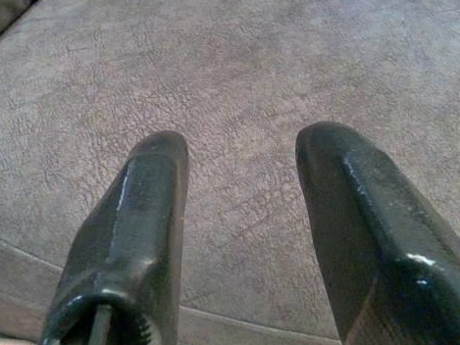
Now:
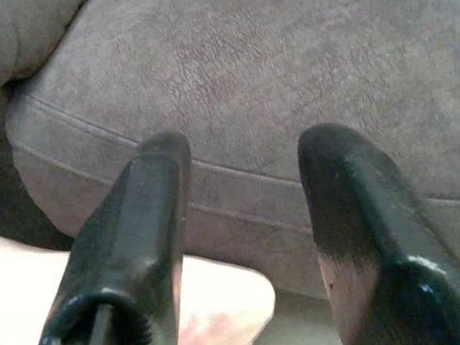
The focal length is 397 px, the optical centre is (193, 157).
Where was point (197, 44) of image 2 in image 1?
[118, 133]
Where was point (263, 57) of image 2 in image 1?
[199, 160]
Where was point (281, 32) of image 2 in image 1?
[222, 127]
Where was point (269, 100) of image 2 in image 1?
[203, 219]
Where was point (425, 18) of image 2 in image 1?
[392, 123]
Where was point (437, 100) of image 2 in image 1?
hidden
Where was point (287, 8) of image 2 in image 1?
[233, 92]
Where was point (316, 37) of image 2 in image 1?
[265, 138]
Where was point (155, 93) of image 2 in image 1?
[61, 197]
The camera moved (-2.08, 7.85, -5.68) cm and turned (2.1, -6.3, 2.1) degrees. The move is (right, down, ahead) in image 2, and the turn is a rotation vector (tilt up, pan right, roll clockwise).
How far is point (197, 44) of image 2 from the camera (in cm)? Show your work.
Same point in image 1: (118, 133)
Lens distortion: small
With the camera's turn undone = (118, 133) rotated by (-2.1, 6.3, -2.1) degrees = (162, 150)
Parallax in y = 150 - 44 = 106 px
Pixels from centre = 150 - 157 = -7 px
Depth = (focal length × move down - pixels from centre × move ahead) / parallax = (397 × 7.85 - (-7) × (-5.68)) / 106 = (3116.45 - 39.76) / 106 = 3076.69 / 106 = 29.0 cm
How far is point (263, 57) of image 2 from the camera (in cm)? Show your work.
Same point in image 1: (199, 160)
Lens distortion: small
With the camera's turn undone = (199, 160) rotated by (-2.1, 6.3, -2.1) degrees = (243, 174)
Parallax in y = 174 - 57 = 117 px
Pixels from centre = 174 - 157 = 17 px
Depth = (focal length × move down - pixels from centre × move ahead) / parallax = (397 × 7.85 - 17 × (-5.68)) / 117 = (3116.45 - (-96.56)) / 117 = 3213.01 / 117 = 27.5 cm
